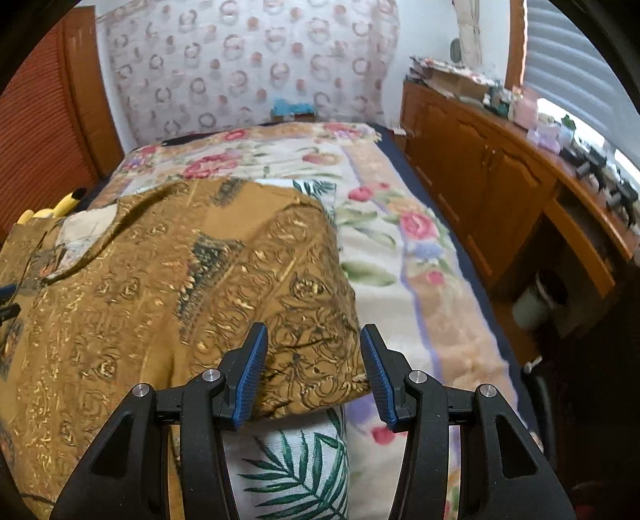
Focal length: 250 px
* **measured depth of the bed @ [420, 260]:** 52.6 cm
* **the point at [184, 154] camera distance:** 102.9 cm
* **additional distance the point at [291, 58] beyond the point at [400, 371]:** 123.0 cm
